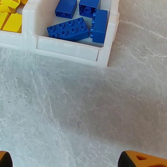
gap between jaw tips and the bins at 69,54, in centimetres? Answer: About 17.1 centimetres.
